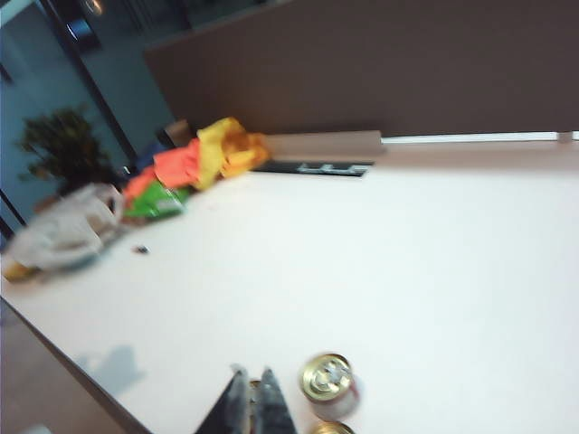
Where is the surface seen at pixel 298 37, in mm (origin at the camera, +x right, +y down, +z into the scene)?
(9, -379, 878)

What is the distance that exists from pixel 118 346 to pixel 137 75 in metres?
3.650

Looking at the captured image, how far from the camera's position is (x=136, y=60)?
3.723m

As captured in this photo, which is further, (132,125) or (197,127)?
(132,125)

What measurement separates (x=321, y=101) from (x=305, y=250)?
16.65 inches

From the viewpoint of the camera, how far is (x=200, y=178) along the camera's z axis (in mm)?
1042

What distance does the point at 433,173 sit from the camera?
0.748m

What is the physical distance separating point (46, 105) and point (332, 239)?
345.8cm

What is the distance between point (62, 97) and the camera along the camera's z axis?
3374 mm

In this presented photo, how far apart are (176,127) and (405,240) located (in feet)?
3.065

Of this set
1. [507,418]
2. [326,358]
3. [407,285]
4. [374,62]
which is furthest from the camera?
[374,62]

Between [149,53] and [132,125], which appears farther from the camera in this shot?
[132,125]

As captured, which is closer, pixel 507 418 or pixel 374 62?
pixel 507 418

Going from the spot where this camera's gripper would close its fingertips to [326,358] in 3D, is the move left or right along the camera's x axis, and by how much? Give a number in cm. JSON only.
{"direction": "right", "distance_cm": 4.2}

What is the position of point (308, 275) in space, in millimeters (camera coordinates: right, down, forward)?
(21, 89, 615)

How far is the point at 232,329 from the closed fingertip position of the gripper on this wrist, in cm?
49.7

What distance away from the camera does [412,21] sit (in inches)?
28.05

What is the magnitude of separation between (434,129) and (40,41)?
3503mm

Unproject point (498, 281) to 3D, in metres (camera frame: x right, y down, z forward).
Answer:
(0.240, 0.078, 0.488)

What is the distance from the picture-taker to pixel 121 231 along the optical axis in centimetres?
100.1

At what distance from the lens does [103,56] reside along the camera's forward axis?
3.532 meters

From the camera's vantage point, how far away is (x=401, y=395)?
407mm

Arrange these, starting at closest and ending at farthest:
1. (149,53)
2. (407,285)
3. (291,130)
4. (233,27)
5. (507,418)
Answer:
1. (507,418)
2. (407,285)
3. (233,27)
4. (291,130)
5. (149,53)

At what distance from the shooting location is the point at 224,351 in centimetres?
54.0

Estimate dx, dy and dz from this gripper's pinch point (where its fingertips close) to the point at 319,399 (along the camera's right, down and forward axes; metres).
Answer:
(0.033, 0.139, 0.299)

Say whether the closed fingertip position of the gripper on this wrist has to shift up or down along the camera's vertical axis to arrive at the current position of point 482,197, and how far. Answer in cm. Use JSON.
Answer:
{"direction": "up", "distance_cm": 6.5}

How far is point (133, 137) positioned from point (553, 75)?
373.3 cm
